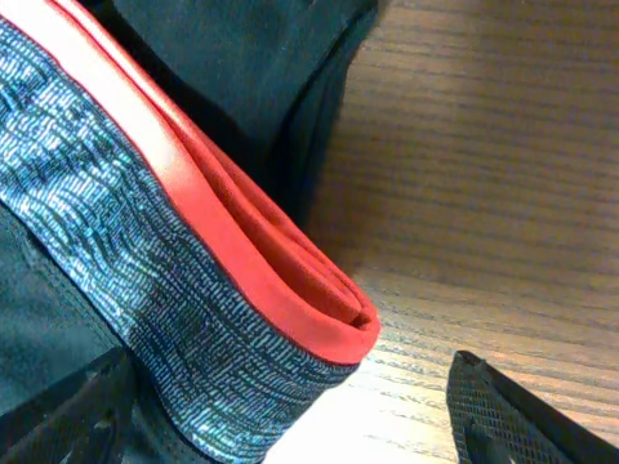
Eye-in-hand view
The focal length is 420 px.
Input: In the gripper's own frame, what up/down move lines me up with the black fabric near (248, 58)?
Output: up 0.07 m
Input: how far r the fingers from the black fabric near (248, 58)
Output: 0.08 m
